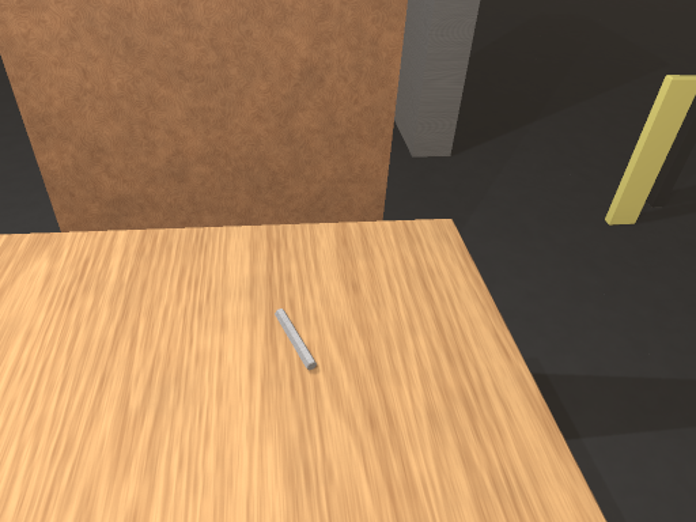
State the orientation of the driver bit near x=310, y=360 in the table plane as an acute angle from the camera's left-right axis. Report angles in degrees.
62 degrees
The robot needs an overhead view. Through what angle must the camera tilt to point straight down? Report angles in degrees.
51 degrees
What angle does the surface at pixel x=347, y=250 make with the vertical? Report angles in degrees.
90 degrees
